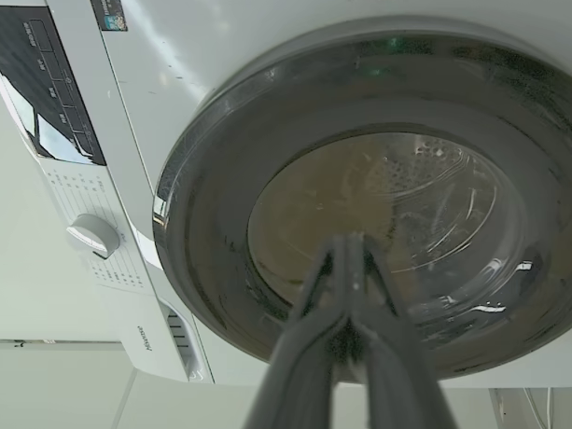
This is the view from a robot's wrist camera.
The depth of the point at (444, 120) is 37.9 cm.
For the point at (230, 232) versus the point at (433, 107), closer to the camera is the point at (433, 107).
A string stretched from the point at (444, 120) to the point at (230, 232) would measure 24.1 cm.
As far as I can tell, the point at (76, 397) is 151.4 cm from the camera.
The point at (7, 79) lies at roughly 45.6 cm from the camera.
Along the camera's viewing axis, the point at (34, 303) is 155.3 cm out.
